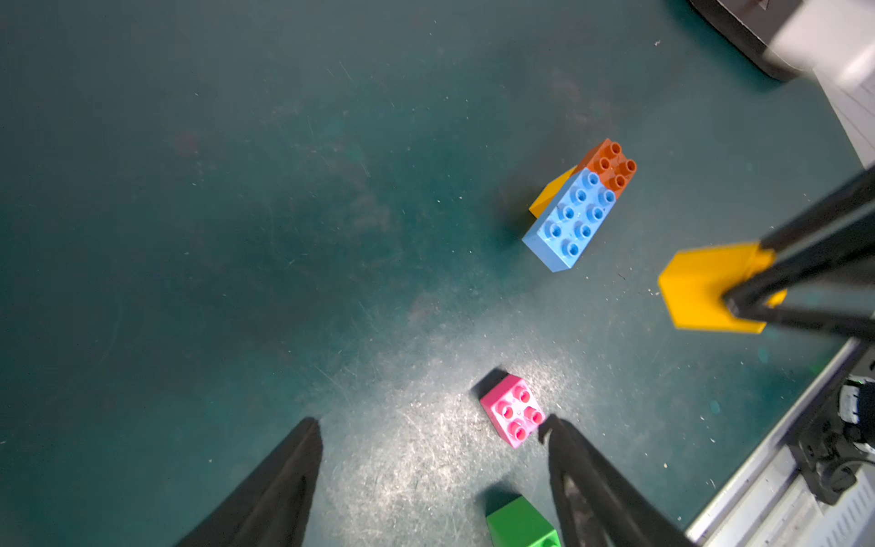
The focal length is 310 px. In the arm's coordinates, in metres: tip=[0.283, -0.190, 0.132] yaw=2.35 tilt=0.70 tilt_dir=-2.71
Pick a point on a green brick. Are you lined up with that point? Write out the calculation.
Green brick: pixel (517, 525)
Spot straight below the gripper: (386, 380)
Offset right in the image ≈ 0.084 m
Offset up in the image ≈ -0.084 m
Image right, in the arm's axes = (cos(yaw), sin(yaw)) = (cos(2.35), sin(2.35)) = (-0.703, 0.711)
Image up, in the arm's axes = (-sin(yaw), cos(yaw)) = (-0.711, -0.703)
Move = offset right · image right + offset up · image up = 0.084 · (-0.703, 0.711) + (-0.084) · (-0.711, -0.703) = (0.001, 0.119) m
New position = tip + move = (0.283, -0.190) + (0.001, 0.119) = (0.284, -0.071) m
Distance to move = √(0.001² + 0.119²) = 0.119 m
Lined up (within 0.02 m)? 0.119 ≥ 0.02, so no
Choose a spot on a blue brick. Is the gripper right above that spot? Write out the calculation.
Blue brick: pixel (560, 234)
Spot straight below the gripper: (386, 380)
Offset right in the image ≈ 0.097 m
Offset up in the image ≈ 0.085 m
Image right, in the arm's axes = (cos(yaw), sin(yaw)) = (cos(2.35), sin(2.35)) = (-0.703, 0.711)
Image up, in the arm's axes = (-sin(yaw), cos(yaw)) = (-0.711, -0.703)
Move = offset right · image right + offset up · image up = 0.097 · (-0.703, 0.711) + 0.085 · (-0.711, -0.703) = (-0.129, 0.009) m
New position = tip + move = (0.283, -0.190) + (-0.129, 0.009) = (0.154, -0.181) m
Distance to move = √((-0.129)² + 0.009²) = 0.129 m
Lined up (within 0.02 m)? 0.129 ≥ 0.02, so no
